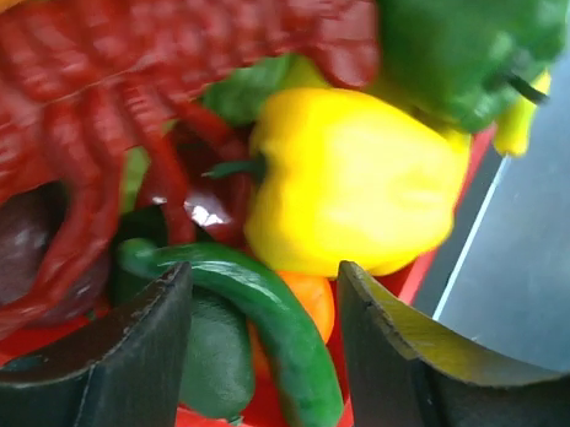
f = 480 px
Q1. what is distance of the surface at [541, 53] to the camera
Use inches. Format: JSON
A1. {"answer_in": 8.1}

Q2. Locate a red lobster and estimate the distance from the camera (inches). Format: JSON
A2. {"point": [57, 76], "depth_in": 5.5}

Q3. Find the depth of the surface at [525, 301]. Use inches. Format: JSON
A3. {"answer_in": 18.6}

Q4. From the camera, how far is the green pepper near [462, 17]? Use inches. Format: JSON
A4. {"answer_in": 7.6}

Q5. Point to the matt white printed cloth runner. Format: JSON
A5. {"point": null}

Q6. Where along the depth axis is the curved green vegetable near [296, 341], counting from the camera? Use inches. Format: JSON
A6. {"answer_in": 8.2}

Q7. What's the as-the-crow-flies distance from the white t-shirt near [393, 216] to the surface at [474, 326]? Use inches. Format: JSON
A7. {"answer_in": null}

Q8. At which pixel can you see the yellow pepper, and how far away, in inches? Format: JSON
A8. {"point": [351, 176], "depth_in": 6.7}

